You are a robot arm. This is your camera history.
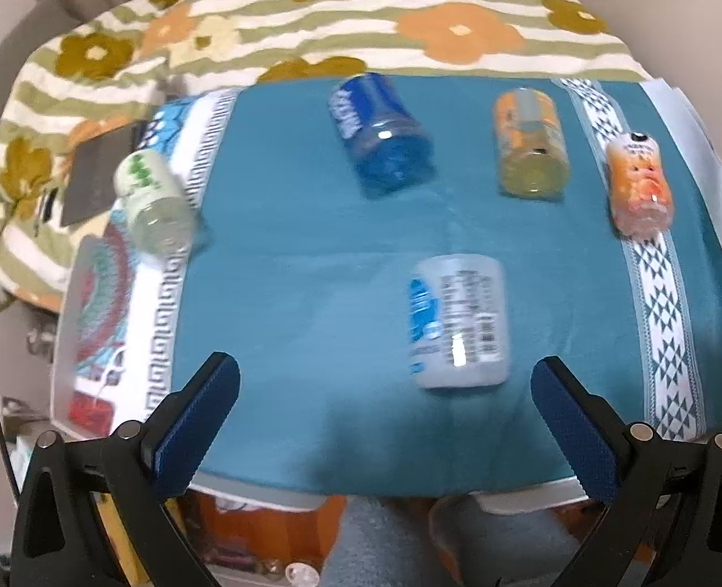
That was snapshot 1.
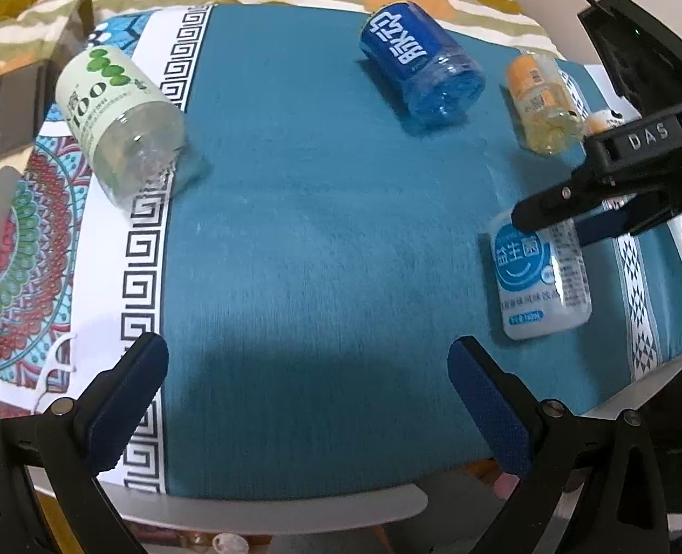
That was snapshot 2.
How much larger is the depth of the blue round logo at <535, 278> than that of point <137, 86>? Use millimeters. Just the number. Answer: 34
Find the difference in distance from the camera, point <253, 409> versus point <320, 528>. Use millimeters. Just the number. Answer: 39
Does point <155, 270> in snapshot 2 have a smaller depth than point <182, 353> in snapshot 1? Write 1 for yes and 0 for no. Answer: 1
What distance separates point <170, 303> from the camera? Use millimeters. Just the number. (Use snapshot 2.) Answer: 167
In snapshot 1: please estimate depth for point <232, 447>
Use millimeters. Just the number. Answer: 237
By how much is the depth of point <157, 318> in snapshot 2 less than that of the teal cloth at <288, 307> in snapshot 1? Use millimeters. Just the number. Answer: 103
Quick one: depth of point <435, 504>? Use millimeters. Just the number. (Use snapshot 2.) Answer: 153
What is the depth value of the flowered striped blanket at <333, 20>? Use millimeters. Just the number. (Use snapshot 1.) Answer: 594
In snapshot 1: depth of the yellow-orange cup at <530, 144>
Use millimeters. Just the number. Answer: 225
